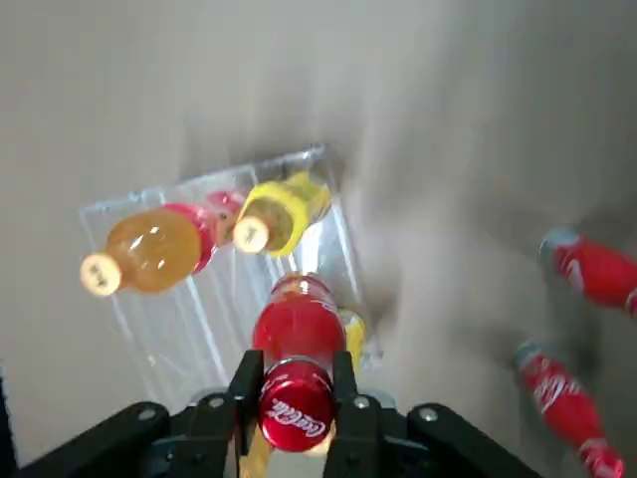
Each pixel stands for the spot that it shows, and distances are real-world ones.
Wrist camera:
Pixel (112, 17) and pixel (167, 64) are 9.4 centimetres apart.
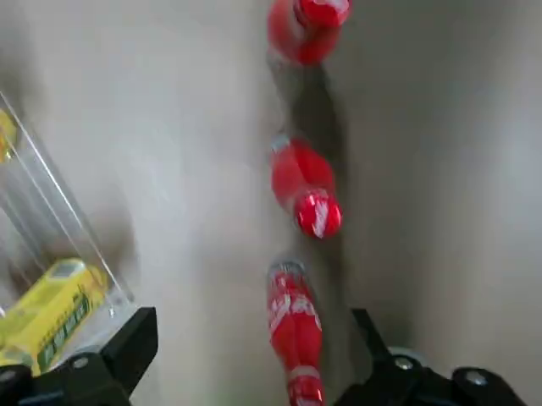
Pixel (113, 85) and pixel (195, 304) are 27.9 centimetres apart.
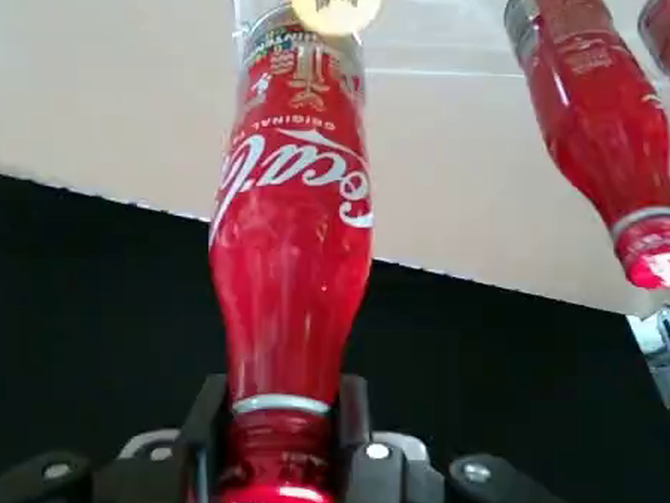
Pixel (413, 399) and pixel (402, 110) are 34.9 centimetres apart.
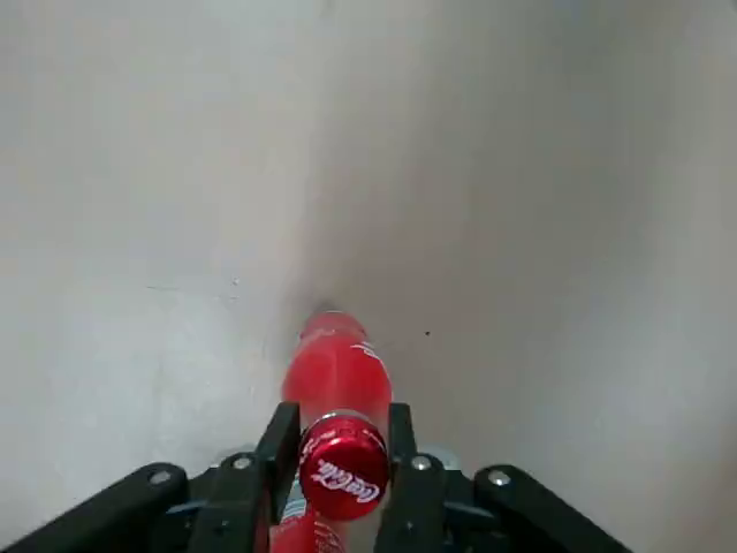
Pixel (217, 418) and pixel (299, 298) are 10.3 centimetres apart.
